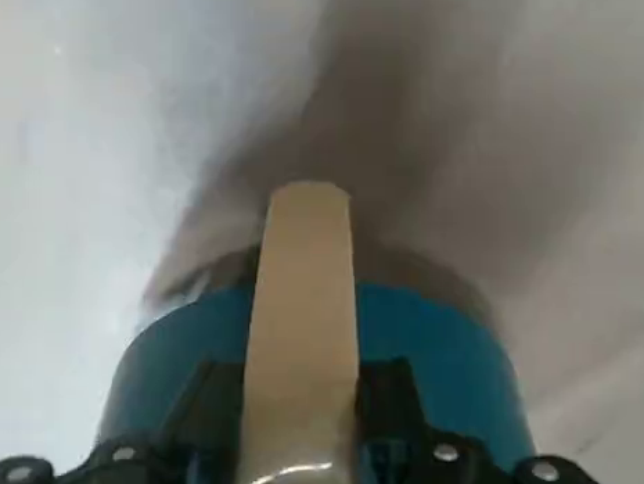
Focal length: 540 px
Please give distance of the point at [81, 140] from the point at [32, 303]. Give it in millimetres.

about 114 millimetres

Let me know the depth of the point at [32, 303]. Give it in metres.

about 0.293 metres

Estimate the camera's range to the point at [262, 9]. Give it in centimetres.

about 18.9 centimetres

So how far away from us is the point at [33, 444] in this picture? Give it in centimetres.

about 39.2 centimetres

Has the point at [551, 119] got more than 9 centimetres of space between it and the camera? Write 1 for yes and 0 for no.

1

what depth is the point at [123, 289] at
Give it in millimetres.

about 286 millimetres

